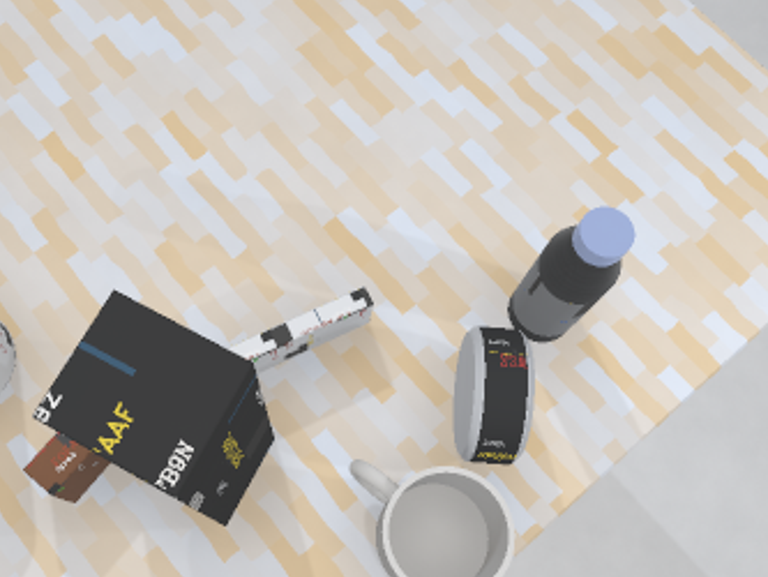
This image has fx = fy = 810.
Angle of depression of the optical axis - 69°
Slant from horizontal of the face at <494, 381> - 3°
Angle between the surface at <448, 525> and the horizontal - 0°
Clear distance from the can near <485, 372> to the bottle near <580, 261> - 2 cm
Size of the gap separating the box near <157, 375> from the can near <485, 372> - 12 cm
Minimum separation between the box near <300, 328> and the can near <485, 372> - 6 cm
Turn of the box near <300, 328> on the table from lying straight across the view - 27°
